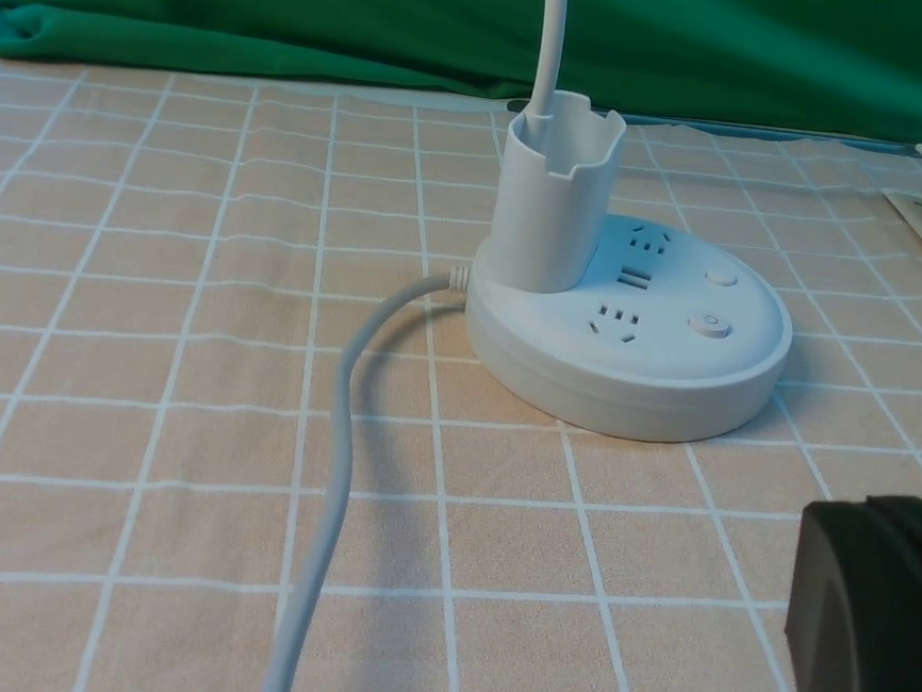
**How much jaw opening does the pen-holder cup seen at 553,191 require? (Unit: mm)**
41

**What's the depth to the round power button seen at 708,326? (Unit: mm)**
365

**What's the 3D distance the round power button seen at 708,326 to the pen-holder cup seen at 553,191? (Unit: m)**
0.080

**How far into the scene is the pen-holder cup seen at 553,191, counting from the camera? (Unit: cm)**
34.2

